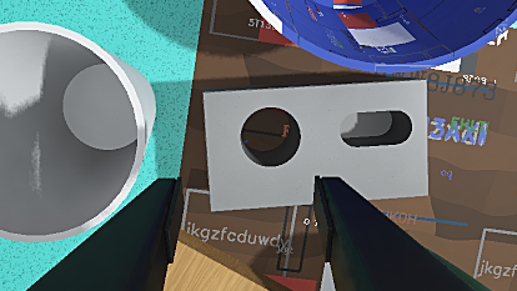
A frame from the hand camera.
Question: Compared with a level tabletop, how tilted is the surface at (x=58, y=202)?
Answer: Around 83 deg.

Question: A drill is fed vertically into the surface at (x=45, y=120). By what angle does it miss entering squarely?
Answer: Around 83 deg.

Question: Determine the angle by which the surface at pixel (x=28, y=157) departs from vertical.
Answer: Around 7 deg.

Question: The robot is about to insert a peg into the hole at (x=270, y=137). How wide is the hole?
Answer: Around 3.4 cm.

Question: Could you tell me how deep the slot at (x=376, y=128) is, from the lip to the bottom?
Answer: Around 3.0 cm.

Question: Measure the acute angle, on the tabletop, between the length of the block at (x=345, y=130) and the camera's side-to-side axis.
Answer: Around 3 deg.

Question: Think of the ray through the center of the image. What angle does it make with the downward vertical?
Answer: Around 12 deg.

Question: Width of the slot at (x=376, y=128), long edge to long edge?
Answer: Around 2.0 cm.

